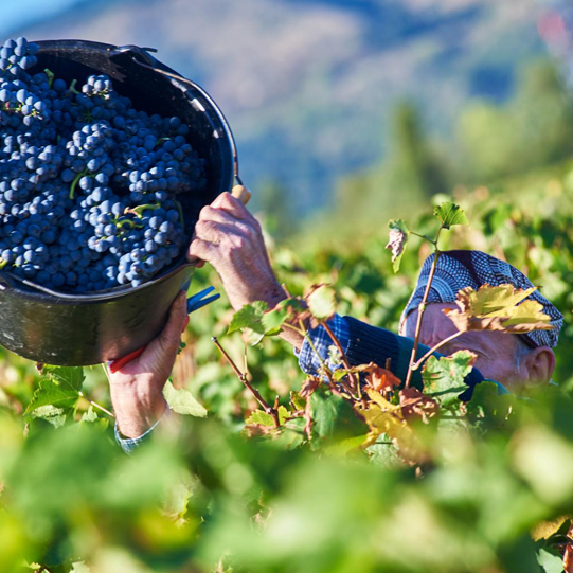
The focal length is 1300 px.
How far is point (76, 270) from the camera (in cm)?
136.7
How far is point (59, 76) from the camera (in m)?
1.500
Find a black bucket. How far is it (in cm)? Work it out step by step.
Location: (95, 310)
Endpoints: (16, 352), (156, 59)
Size in the image = √((156 - 16)² + (352 - 59)²) = 325 px
Actual size ≈ 35.5 cm
Depth = focal length · actual size / size in the image = 1300 · 35.5 / 325 = 142.0 cm
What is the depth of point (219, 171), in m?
1.454
